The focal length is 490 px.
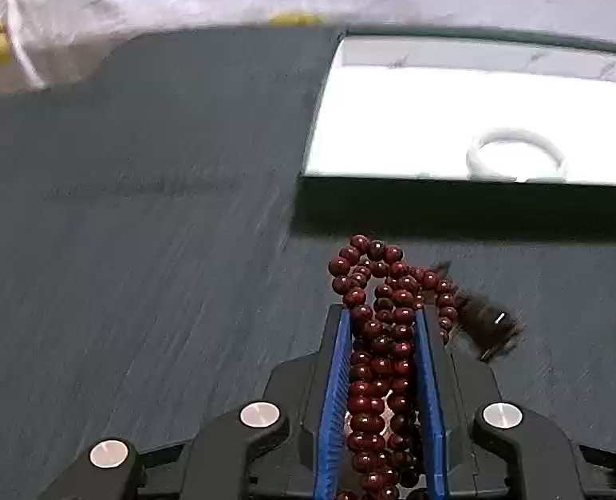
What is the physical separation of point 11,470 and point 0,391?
0.044 metres

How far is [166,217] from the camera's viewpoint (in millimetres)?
288

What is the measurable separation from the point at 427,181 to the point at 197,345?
0.137 m

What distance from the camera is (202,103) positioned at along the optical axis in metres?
0.384

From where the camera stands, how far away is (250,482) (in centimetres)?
6.8

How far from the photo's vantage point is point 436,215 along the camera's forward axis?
255 mm

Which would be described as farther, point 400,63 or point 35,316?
point 400,63

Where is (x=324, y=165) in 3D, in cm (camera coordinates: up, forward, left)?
(5.4, 31.0, -1.0)

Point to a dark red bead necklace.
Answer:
(380, 388)

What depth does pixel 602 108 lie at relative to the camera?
0.343m

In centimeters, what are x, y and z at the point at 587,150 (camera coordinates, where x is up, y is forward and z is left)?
(6.8, 30.2, -19.6)

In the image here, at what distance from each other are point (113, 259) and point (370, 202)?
14.8 centimetres

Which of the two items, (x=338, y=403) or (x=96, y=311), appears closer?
(x=338, y=403)

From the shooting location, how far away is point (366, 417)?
0.110m

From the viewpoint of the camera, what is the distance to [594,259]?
0.235 metres

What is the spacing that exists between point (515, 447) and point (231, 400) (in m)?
0.154

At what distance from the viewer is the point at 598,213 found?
23.7 cm

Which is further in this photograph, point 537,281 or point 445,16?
point 445,16
